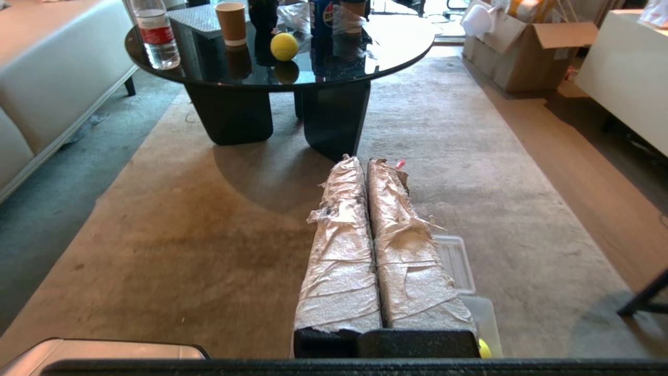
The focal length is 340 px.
Pushing the box at pixel (523,54) to the fuzzy yellow-green tennis ball at pixel (284,46) moves it, in depth from the camera, closer
If the box at pixel (523,54) were picked up and set down at the fuzzy yellow-green tennis ball at pixel (284,46), it would have traveled across the image to the left.
